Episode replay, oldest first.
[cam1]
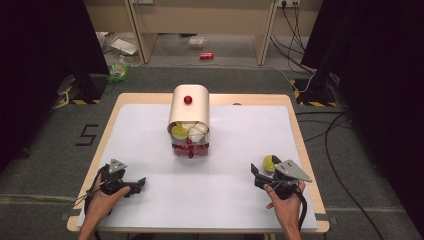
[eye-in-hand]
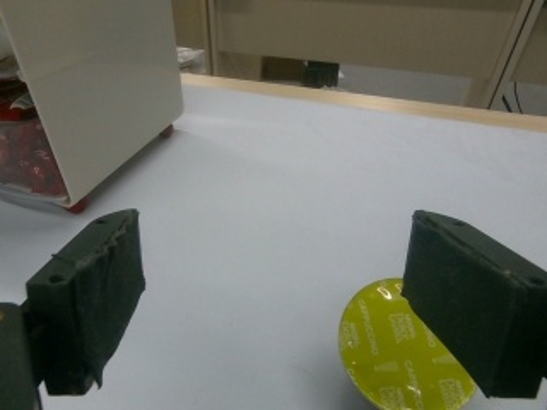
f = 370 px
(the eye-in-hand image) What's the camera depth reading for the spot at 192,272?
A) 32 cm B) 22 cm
B) 22 cm
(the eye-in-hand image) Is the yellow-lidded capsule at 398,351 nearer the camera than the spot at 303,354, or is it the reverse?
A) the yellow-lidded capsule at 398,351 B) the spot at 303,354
A) the yellow-lidded capsule at 398,351
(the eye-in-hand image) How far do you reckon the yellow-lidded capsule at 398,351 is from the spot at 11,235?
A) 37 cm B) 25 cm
B) 25 cm
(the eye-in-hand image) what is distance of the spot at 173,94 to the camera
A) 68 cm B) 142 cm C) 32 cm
C) 32 cm
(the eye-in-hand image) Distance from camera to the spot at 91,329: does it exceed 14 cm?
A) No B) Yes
A) No
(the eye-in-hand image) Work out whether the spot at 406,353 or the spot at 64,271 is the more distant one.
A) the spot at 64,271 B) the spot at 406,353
B) the spot at 406,353
